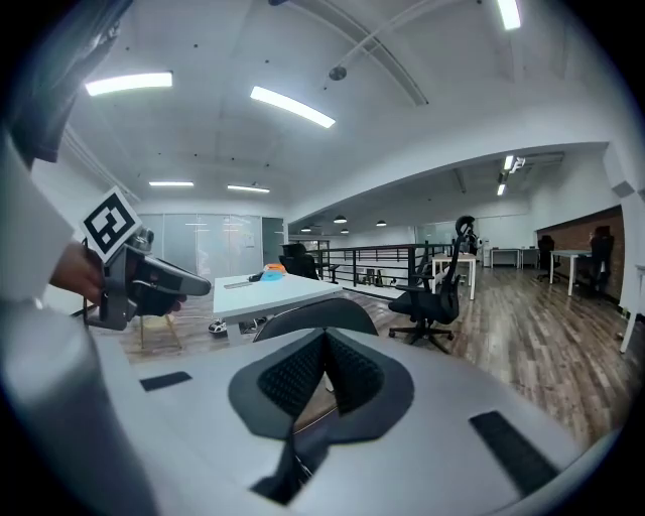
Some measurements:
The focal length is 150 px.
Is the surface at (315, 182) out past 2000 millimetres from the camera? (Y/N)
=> Y.
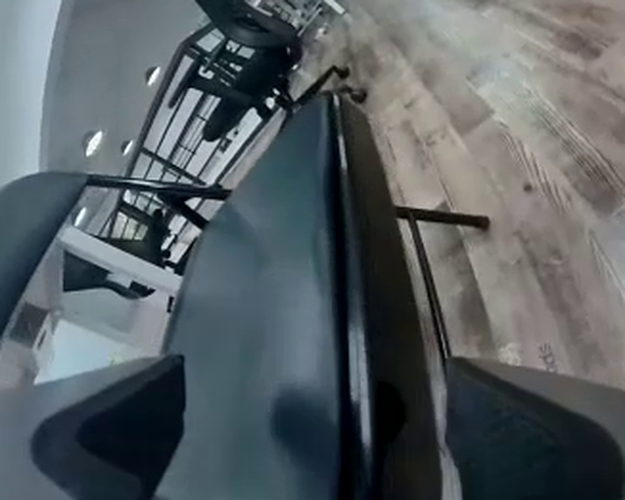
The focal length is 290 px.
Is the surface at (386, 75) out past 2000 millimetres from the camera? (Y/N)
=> N.
